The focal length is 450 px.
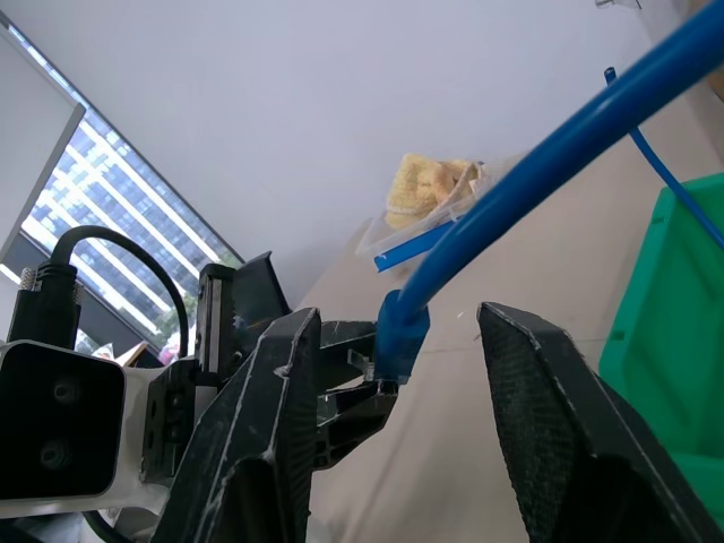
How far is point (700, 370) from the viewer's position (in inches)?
8.91

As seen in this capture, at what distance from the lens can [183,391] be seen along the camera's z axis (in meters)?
0.161

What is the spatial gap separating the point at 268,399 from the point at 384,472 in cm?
31.4

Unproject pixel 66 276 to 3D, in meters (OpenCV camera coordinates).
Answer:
(-0.099, 0.002, 0.151)

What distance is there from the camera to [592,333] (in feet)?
1.022

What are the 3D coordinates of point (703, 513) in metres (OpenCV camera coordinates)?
(0.044, 0.031, 0.056)

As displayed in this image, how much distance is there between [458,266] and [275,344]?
0.114ft

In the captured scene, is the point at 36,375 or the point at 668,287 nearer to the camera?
the point at 36,375

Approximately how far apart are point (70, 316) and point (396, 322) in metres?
0.118

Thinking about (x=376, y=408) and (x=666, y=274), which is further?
(x=666, y=274)

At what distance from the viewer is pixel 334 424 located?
0.152 metres

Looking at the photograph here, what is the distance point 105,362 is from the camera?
149 mm

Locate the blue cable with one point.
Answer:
(542, 170)

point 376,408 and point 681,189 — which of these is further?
point 681,189

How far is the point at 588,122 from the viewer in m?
0.060

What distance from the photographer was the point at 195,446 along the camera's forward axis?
62mm

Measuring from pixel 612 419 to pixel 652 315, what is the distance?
0.596 feet

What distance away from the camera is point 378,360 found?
0.357 feet
